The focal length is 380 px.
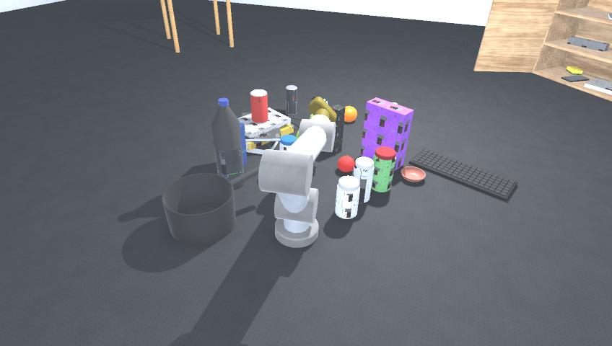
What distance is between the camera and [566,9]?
219.5 cm

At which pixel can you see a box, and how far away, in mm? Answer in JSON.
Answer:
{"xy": [386, 128], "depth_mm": 1354}

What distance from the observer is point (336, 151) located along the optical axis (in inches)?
58.56

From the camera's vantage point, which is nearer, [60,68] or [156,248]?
[156,248]

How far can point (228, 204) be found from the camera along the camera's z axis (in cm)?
105.4

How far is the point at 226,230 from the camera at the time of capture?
1087mm

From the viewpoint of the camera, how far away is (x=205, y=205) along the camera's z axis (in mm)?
1206

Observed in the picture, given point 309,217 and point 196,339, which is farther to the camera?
point 309,217

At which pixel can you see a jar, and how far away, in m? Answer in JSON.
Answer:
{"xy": [347, 197], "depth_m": 1.118}

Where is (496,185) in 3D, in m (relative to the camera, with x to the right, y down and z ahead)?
(0.665, 0.044, 1.313)

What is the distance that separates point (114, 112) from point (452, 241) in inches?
61.45

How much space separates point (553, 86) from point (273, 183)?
2.11 m

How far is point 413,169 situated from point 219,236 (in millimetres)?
742

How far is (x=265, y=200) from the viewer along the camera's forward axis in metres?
1.24

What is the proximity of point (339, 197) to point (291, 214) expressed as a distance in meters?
0.19

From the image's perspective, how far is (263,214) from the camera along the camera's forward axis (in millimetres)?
1183

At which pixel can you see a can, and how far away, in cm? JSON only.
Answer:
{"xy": [259, 106], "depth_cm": 146.6}

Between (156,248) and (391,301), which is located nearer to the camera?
(391,301)

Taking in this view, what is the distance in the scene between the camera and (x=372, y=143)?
4.686 ft

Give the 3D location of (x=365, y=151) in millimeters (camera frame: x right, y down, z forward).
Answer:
(232, -83, 1467)

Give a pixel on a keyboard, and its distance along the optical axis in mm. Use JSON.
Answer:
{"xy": [465, 174], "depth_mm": 1374}
